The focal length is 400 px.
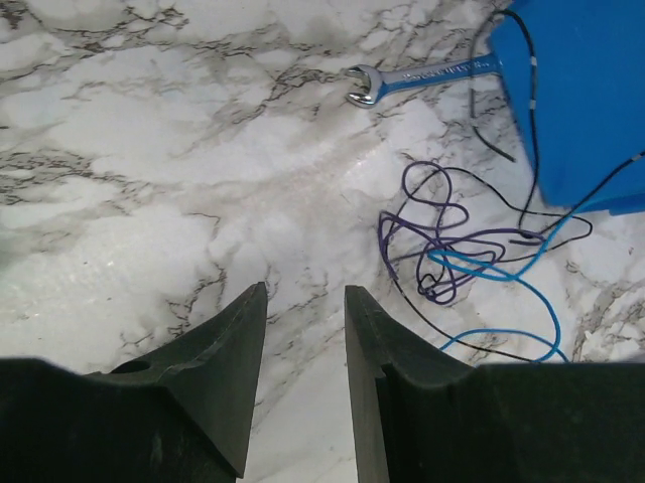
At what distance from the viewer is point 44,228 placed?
0.17 m

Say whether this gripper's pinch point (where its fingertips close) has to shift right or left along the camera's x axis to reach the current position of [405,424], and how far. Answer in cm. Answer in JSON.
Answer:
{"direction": "right", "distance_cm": 1.8}

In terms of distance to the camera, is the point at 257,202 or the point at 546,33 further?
the point at 546,33

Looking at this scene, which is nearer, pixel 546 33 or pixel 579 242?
pixel 546 33

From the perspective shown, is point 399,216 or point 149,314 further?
point 399,216

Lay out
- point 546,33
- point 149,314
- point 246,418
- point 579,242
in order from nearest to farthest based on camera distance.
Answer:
point 246,418 → point 149,314 → point 546,33 → point 579,242

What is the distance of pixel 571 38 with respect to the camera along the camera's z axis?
21.9cm

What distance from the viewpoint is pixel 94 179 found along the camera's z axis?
18.0 cm

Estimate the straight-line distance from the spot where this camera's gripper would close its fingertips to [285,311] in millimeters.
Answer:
63

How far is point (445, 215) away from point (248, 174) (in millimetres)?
125

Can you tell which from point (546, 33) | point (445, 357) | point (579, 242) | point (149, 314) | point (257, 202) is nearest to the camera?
point (445, 357)

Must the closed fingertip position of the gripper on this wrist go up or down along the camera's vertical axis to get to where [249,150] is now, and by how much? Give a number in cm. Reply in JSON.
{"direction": "up", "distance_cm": 6.9}

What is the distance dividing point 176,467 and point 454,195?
227 mm

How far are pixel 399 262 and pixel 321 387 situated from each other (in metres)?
0.08

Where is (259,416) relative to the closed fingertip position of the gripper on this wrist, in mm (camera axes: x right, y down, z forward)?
(-27, 67, 50)

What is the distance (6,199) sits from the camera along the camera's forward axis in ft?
0.55

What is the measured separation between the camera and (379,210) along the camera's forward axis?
233 mm

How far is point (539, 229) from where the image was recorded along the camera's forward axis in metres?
0.28

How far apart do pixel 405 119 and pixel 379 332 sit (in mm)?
183

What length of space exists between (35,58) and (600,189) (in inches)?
12.17

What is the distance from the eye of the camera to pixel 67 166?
6.96 inches

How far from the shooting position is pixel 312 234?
0.22 meters

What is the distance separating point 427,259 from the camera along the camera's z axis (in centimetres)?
24.2

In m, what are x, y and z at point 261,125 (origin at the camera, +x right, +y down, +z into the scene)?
(-0.034, -0.065, 0.211)

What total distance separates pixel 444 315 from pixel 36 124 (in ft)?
0.77

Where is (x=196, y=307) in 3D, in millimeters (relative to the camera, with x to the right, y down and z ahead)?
(-63, 30, 192)

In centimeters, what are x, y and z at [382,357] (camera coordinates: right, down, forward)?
(1.2, 2.3, 8.0)
